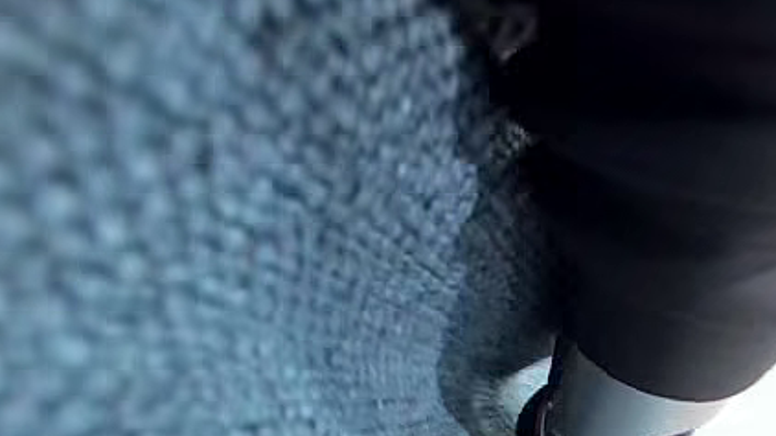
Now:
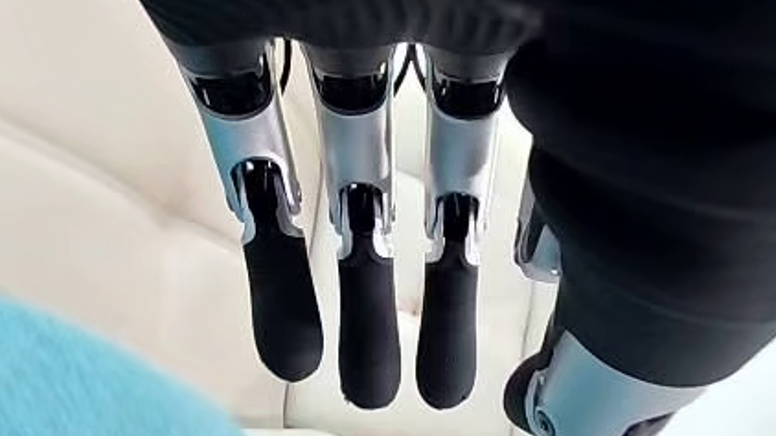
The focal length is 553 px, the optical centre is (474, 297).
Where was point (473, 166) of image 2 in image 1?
moved
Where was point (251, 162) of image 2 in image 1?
moved
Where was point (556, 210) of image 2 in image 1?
on the gripper
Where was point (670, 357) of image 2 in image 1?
on the gripper
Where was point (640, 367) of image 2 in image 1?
on the gripper
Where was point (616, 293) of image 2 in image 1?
on the gripper
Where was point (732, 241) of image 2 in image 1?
on the gripper
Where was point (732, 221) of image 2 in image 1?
on the gripper
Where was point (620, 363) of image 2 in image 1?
on the gripper
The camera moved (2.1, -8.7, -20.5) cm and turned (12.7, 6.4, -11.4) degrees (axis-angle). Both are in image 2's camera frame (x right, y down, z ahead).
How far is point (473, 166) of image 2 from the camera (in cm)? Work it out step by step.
Same point in image 1: it moved, so can't triangulate
Estimated depth ≈ 13.9 cm
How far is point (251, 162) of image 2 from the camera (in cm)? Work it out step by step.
Same point in image 1: it moved, so can't triangulate
Estimated depth ≈ 13.1 cm
